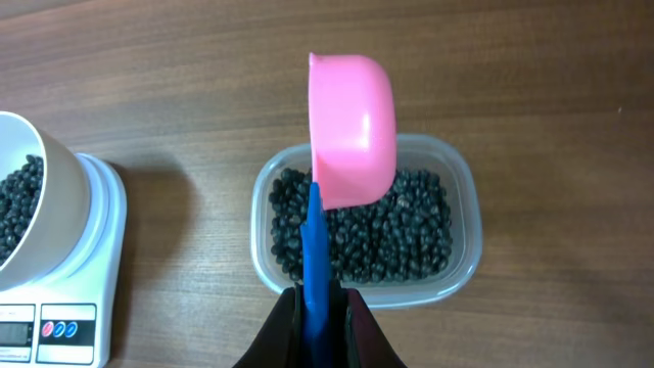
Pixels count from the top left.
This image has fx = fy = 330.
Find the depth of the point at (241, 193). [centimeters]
33.8 centimeters or so.
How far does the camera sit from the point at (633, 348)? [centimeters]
Looks like 23.9 centimeters.
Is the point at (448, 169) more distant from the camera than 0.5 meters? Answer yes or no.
No.
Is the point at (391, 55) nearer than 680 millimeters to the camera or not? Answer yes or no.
Yes.
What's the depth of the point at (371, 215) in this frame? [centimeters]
27.8 centimeters from the camera.
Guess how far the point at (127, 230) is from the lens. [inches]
Somewhere near 13.9 inches.
